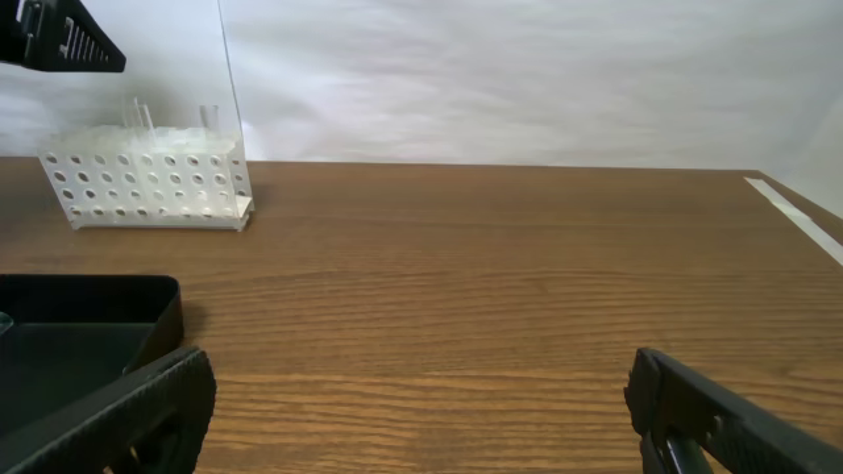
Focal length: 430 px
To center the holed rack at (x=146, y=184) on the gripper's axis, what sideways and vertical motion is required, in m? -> left 0.277 / down 0.079
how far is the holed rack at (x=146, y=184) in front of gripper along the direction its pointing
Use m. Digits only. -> 0.323
